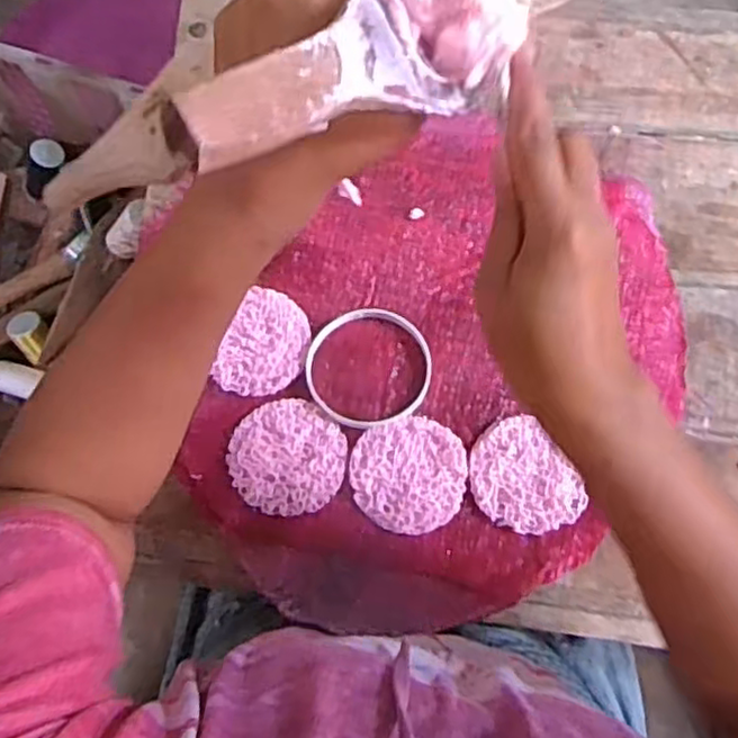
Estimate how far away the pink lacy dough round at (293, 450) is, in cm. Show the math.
Edge pixels: (225, 458), (347, 458)
True size ~ 8.4 cm
Size in pixels = 347 - 225 = 122 px
Focal length ~ 780 px
Depth = focal length * true size / size in pixels = 780 * 8.4 / 122 = 53.7 cm
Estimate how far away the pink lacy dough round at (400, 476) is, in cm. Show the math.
Edge pixels: (348, 476), (468, 476)
True size ~ 8.2 cm
Size in pixels = 468 - 348 = 120 px
Depth = focal length * true size / size in pixels = 780 * 8.2 / 120 = 53.3 cm
